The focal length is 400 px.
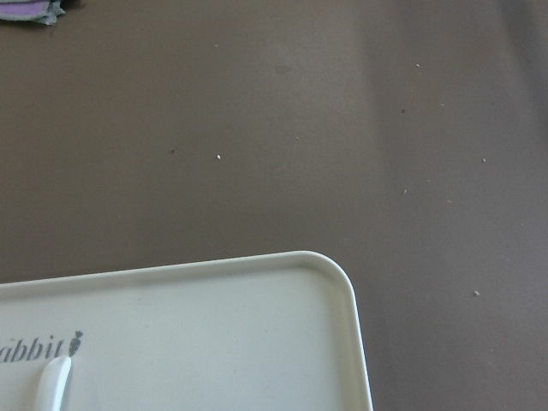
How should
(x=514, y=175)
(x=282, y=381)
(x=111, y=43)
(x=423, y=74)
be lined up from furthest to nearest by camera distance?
1. (x=111, y=43)
2. (x=423, y=74)
3. (x=514, y=175)
4. (x=282, y=381)

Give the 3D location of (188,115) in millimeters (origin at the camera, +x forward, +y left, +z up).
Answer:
(323, 70, 73)

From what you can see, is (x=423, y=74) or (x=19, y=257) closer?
(x=19, y=257)

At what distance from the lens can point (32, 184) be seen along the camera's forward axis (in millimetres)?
314

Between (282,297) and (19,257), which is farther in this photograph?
(19,257)

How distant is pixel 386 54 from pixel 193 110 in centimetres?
16.6

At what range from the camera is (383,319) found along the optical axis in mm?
271

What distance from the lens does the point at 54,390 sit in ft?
0.850

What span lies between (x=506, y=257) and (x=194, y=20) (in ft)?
1.030

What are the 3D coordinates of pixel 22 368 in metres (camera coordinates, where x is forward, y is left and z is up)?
(0.273, 0.175, -0.114)

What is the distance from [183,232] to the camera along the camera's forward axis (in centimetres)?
29.6

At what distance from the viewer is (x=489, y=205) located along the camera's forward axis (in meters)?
0.289

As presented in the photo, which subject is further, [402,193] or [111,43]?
[111,43]

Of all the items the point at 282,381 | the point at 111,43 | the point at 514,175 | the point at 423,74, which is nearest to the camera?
the point at 282,381

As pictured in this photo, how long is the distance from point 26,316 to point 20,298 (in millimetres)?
14

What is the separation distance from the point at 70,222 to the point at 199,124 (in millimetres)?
125

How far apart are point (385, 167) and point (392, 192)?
20 millimetres

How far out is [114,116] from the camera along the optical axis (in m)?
0.326

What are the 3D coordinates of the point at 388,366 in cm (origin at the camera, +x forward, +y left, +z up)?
(26.3, -7.5, -10.8)

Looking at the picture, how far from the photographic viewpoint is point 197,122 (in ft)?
1.051

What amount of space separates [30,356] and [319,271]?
21.1cm

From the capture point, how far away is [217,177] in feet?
1.007

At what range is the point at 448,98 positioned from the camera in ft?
1.029
